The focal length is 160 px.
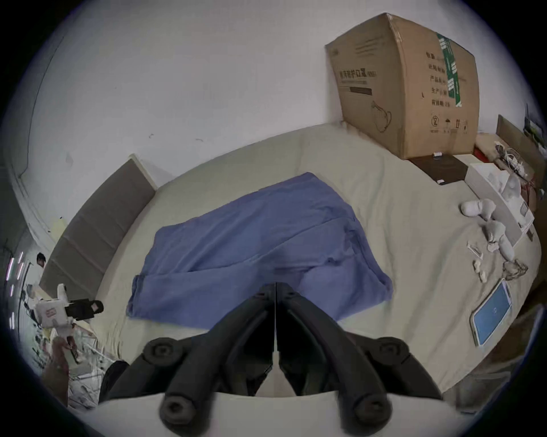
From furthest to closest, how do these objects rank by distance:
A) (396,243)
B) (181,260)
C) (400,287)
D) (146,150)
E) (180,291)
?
(146,150)
(181,260)
(180,291)
(396,243)
(400,287)

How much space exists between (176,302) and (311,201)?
0.410 meters

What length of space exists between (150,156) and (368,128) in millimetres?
1456

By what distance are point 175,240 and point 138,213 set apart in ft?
2.604

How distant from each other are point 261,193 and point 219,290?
12.05 inches

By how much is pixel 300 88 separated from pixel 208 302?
107.8 centimetres

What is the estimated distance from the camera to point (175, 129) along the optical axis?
855mm

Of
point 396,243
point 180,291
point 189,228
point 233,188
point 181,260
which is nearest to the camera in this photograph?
point 396,243

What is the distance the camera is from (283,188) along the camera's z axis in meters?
0.469

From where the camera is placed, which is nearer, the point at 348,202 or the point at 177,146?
the point at 348,202

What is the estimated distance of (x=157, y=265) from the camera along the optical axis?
425 mm

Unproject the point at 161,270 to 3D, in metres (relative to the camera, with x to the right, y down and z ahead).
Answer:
(-0.344, 0.159, 0.402)

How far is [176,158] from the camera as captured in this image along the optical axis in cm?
101.1

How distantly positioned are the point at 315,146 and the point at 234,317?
71.0 cm

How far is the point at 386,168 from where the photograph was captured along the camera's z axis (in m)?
0.411

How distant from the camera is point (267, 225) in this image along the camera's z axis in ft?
1.269

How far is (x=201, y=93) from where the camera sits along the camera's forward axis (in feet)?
2.358

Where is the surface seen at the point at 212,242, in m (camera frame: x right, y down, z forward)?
(-0.165, 0.063, 0.414)

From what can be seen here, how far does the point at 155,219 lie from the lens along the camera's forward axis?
2.274 ft

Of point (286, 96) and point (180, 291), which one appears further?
point (286, 96)

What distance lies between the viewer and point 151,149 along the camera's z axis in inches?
36.57

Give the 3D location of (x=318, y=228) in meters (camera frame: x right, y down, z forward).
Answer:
(0.093, 0.019, 0.321)

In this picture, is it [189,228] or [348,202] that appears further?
[189,228]
